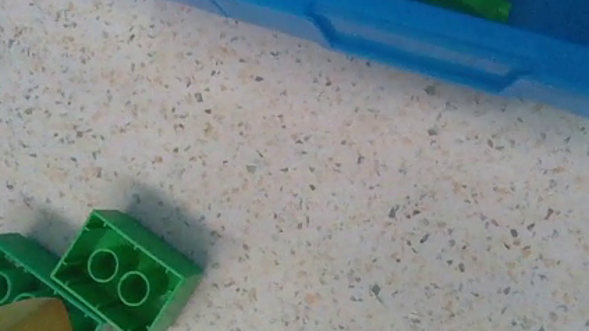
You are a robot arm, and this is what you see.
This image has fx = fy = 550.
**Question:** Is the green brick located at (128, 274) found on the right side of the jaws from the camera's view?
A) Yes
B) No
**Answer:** B) No

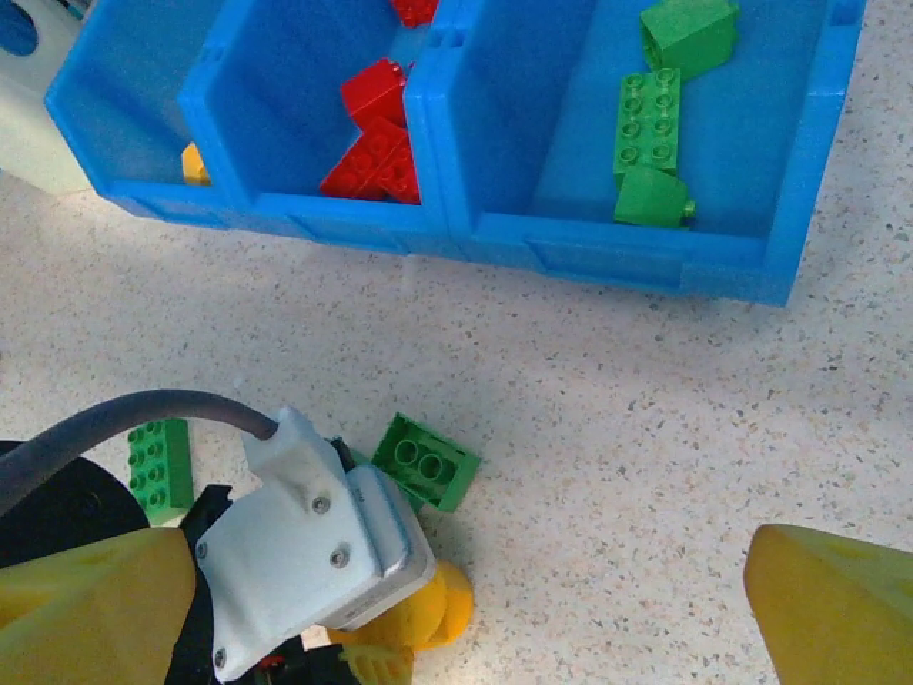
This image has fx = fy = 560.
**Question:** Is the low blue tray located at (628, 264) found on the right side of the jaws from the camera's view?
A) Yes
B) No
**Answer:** A) Yes

